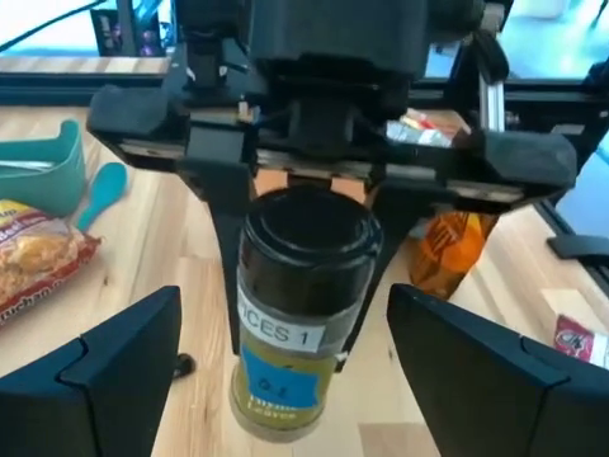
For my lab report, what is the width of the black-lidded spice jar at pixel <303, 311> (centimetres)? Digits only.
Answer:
4.0
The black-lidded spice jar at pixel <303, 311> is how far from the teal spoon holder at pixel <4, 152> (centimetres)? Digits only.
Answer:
43.1
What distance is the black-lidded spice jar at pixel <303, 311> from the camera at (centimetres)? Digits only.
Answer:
12.3
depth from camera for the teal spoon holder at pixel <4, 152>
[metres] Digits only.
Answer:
0.432
